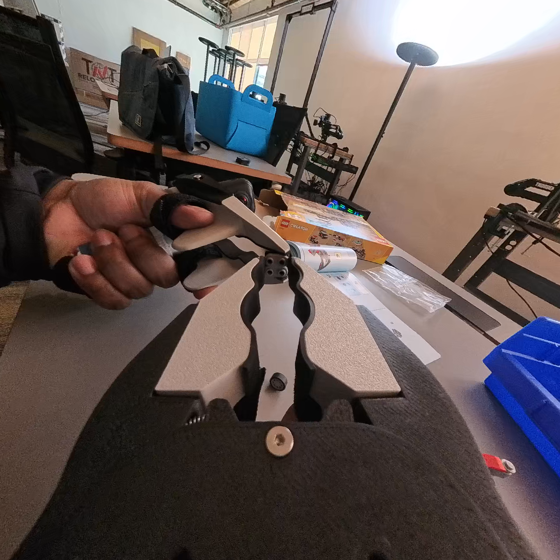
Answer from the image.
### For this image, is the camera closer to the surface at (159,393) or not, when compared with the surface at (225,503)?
no

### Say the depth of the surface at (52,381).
Close to 6.1 inches.

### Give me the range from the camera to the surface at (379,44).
The camera is 111.3 inches from the surface at (379,44).

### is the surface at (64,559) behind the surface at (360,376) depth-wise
no

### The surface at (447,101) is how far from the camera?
That's 91.0 inches.

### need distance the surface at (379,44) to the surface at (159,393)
Just about 164.0 inches.

